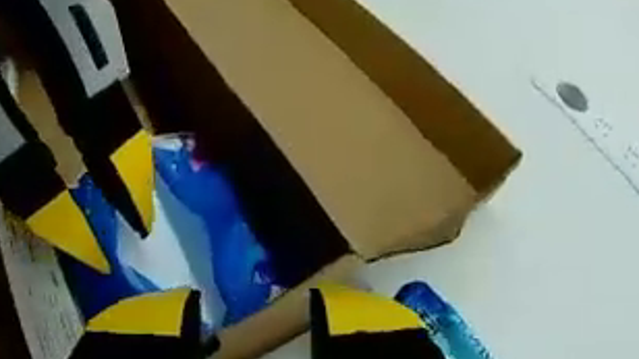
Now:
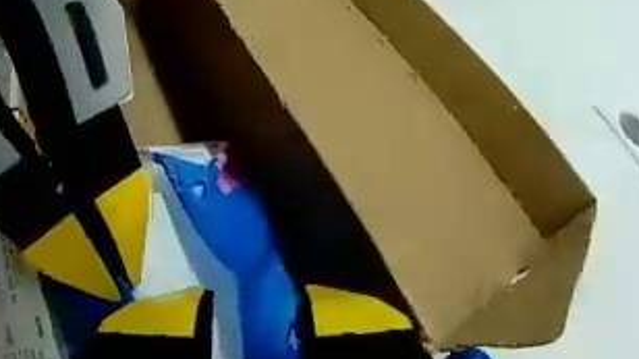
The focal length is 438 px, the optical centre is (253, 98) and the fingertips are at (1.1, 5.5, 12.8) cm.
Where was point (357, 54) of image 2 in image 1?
[301, 50]
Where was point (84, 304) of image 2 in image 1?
[80, 268]
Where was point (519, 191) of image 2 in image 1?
[452, 155]
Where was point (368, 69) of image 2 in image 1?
[311, 62]
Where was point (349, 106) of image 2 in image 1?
[289, 92]
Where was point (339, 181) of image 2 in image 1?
[291, 162]
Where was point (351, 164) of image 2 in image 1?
[299, 145]
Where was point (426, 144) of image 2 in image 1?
[360, 119]
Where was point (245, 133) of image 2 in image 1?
[208, 124]
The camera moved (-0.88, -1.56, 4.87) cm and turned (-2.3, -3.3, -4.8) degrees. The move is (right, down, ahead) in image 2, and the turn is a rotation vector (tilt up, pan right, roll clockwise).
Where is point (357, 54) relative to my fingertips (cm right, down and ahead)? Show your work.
Same point in image 1: (301, 50)
Lens distortion: too large to triangulate
Estimated depth ≈ 25.3 cm
Right of the camera ≈ 6.2 cm
Down from the camera ≈ -2.6 cm
Offset = (right, down, depth) - fingertips = (6.2, -2.6, 25.3) - (1.1, 5.5, 12.8) = (5.1, -8.1, 12.5) cm
Would closing now pinch that exact spot? no
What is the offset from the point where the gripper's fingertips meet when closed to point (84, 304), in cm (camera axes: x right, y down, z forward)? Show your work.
Same point in image 1: (80, 268)
Lens distortion: too large to triangulate
Estimated depth ≈ 13.8 cm
Right of the camera ≈ -6.1 cm
Down from the camera ≈ 7.5 cm
Offset = (right, down, depth) - fingertips = (-6.1, 7.5, 13.8) - (1.1, 5.5, 12.8) = (-7.2, 2.0, 1.0) cm
Would closing now pinch that exact spot? no
